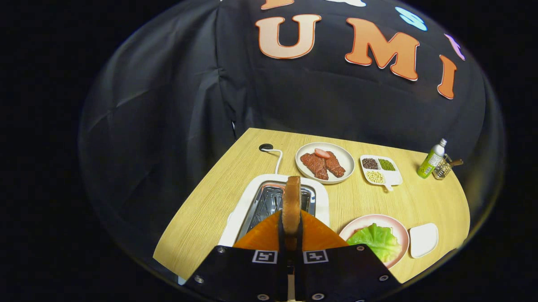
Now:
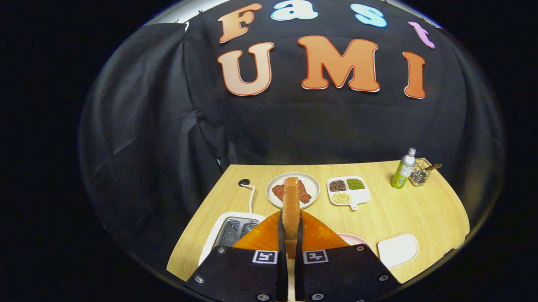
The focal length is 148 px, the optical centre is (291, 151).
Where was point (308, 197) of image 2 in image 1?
[342, 170]
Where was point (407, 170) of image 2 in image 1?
[436, 160]
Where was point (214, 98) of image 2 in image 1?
[241, 60]
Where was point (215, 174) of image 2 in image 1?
[228, 138]
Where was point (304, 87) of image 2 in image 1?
[347, 60]
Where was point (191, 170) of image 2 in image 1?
[202, 132]
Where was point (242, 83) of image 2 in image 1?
[280, 46]
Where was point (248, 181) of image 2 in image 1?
[271, 146]
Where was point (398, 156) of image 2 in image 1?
[420, 148]
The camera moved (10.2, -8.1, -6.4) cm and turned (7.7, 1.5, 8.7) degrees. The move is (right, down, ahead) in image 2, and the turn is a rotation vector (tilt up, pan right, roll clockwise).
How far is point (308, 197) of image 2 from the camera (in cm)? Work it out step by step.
Same point in image 1: (342, 170)
Lens distortion: too large to triangulate
Depth ≈ 49.7 cm
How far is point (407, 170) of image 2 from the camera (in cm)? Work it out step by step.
Same point in image 1: (436, 160)
Lens distortion: too large to triangulate
Depth ≈ 42.8 cm
